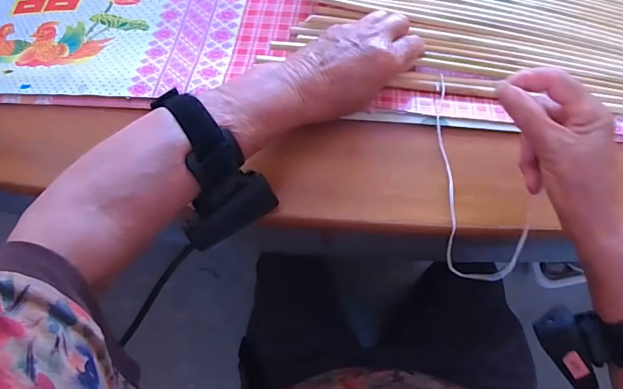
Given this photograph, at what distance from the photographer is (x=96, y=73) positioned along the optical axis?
0.40 m

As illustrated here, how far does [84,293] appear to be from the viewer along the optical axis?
22.8 centimetres

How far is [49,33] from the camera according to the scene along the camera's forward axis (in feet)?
1.43

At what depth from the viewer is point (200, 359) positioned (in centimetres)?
101.8

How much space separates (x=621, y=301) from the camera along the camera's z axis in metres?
0.24

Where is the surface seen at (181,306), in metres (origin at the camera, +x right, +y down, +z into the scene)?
(-0.307, 0.257, 1.014)

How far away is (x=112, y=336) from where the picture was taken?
0.26 meters

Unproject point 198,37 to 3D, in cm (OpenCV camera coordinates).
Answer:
(-11.5, -14.7, 41.9)

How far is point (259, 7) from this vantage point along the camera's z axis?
0.43 meters

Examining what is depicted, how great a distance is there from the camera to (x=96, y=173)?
24.9 cm

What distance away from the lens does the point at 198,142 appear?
0.28 m
